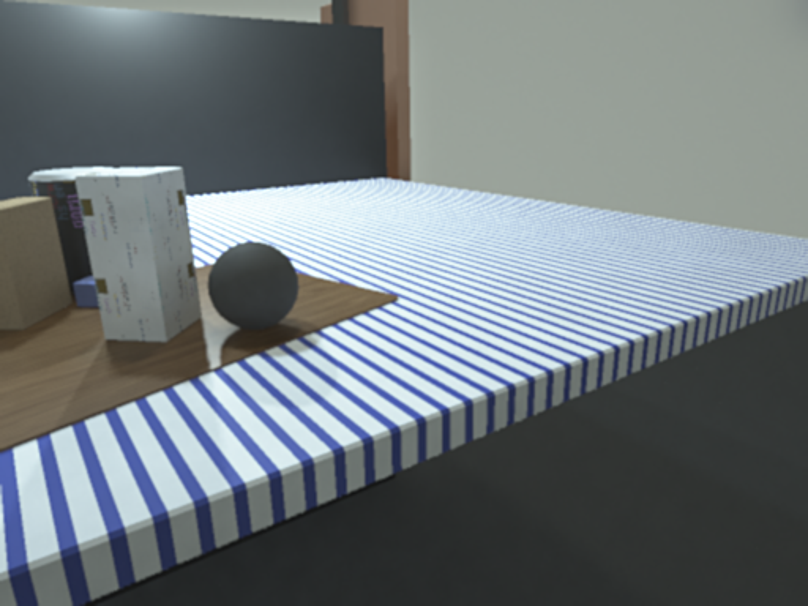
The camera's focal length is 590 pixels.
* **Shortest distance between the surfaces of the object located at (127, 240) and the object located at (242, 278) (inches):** 0.9 inches
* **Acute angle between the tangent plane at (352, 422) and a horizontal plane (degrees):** 0 deg
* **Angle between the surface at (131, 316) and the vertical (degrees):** 0 deg
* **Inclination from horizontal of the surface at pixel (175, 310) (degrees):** 90 deg
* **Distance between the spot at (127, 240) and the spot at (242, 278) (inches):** 3.3 inches
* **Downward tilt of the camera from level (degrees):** 18 deg
